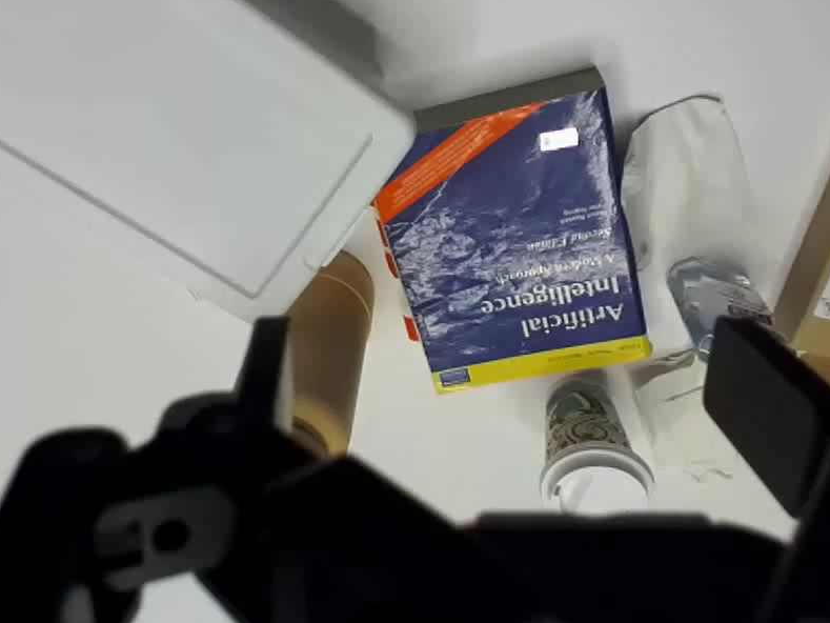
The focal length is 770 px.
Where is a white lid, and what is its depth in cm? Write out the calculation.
Location: (595, 480)
Opposite edges: (542, 481), (652, 481)
Size in the image = 652 - 542 = 110 px
Physical size ≈ 8.8 cm
Distance from the camera = focal length * physical size / size in the image = 770 * 8.8 / 110 = 61.6 cm
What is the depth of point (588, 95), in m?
0.543
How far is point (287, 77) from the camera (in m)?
0.486
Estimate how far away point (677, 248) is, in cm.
63.6
